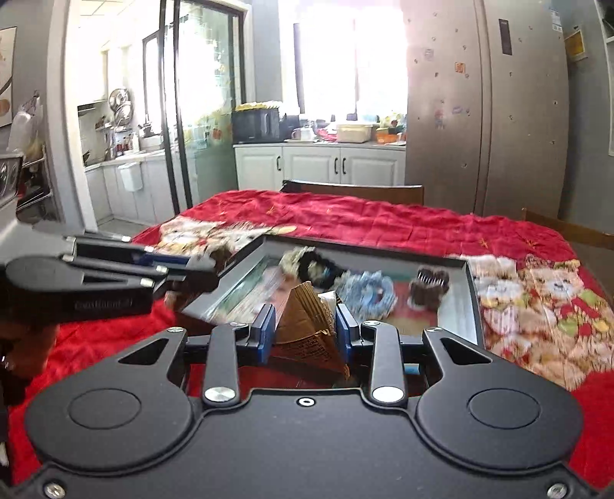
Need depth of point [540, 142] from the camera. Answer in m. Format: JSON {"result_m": 0.995}
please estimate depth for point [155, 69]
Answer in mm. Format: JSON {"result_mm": 2809}
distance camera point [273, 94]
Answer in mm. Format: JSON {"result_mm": 2268}
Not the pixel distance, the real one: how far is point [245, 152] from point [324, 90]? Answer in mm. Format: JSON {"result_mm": 857}
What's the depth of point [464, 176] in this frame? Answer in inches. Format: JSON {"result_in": 49.4}
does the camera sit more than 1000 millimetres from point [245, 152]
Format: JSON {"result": true}
